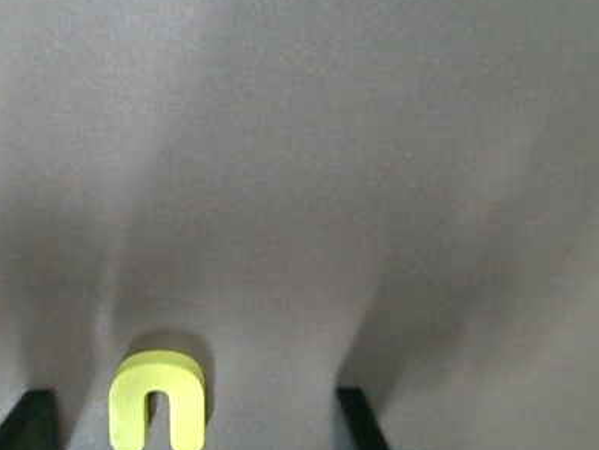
how much do we shift the wrist sideways to center the fingers on the yellow letter located at (171, 372)
(Unit: cm) Reply in plain English.
0.4 centimeters to the left to line up with the yellow letter located at (171, 372).
How far back from the lens is the yellow letter located at (171, 372), in cm? Reply in plain English.
13.9 centimeters.
What's the vertical misalignment between the gripper heading and the yellow letter located at (171, 372), seen in the wrist cam, in cm? Reply in plain English.
Nudge it 2.0 centimeters up.
